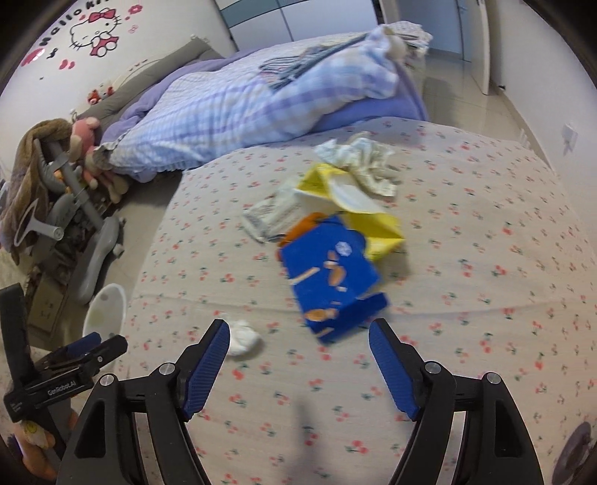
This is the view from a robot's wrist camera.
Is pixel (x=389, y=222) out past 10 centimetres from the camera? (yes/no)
Yes

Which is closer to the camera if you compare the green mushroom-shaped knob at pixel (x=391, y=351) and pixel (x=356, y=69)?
Not in this picture

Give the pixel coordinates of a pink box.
Pink box not found

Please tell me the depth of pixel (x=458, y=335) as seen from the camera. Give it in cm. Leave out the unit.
16.0

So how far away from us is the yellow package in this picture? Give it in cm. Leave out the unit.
18.2

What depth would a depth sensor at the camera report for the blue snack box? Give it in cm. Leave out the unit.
19.2

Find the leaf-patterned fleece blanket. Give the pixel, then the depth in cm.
Leaf-patterned fleece blanket not visible

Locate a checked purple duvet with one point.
(x=261, y=97)

